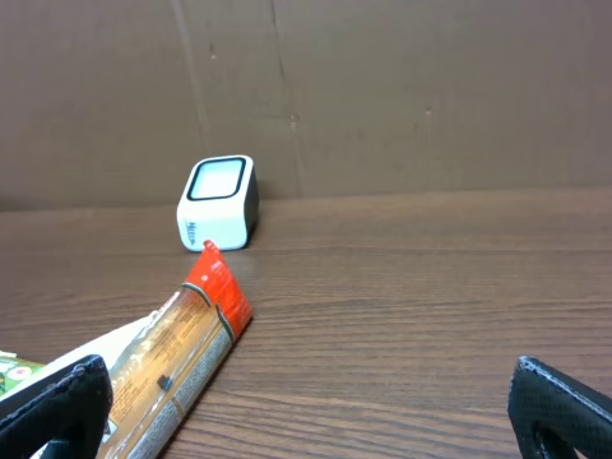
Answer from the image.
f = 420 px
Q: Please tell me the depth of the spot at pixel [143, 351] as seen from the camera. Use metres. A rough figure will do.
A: 0.29 m.
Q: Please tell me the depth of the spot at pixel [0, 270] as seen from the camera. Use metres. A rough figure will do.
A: 0.58 m.
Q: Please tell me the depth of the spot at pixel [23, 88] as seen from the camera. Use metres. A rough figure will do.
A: 0.70 m.
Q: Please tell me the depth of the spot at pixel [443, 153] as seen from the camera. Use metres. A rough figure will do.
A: 0.59 m.
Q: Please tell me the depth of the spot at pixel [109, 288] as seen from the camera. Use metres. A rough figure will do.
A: 0.49 m.
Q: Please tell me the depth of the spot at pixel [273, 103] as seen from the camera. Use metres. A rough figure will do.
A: 0.61 m.
